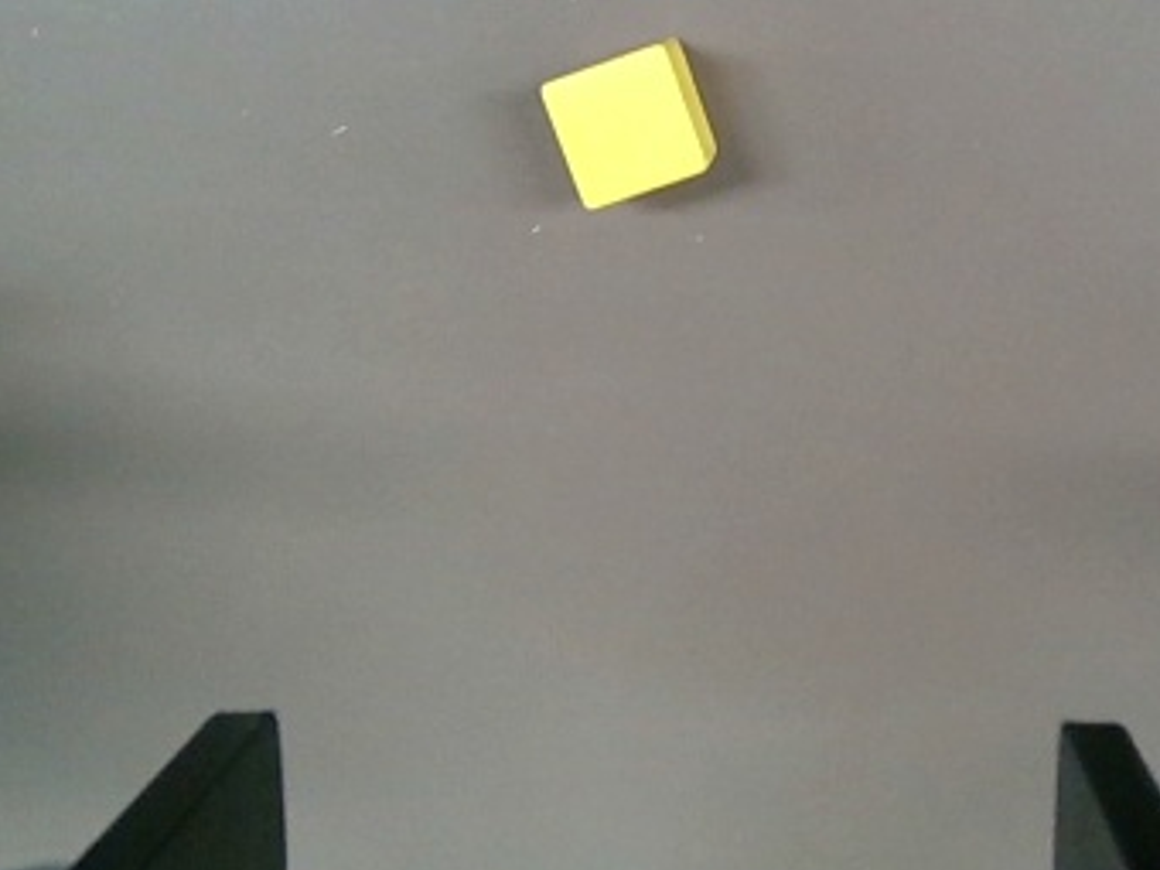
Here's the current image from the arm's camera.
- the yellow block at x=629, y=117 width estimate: 5.3 cm
